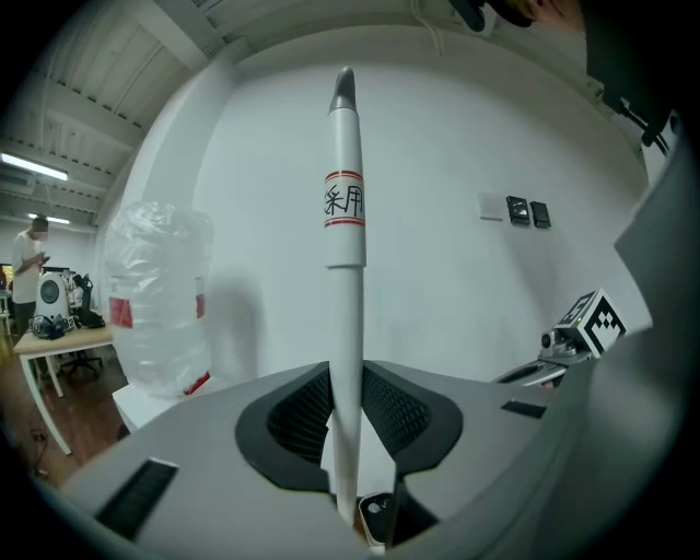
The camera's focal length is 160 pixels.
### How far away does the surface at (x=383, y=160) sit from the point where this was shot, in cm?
46.1 cm or so.

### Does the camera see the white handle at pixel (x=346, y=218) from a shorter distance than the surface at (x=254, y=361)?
Yes

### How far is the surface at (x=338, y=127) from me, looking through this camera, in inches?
Looks like 3.7 in.

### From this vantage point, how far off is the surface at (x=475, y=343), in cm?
The surface at (x=475, y=343) sits about 41.4 cm away.

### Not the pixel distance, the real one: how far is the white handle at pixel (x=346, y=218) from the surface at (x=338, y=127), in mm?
About 74 mm.

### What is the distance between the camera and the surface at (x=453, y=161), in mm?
Close to 430 mm.

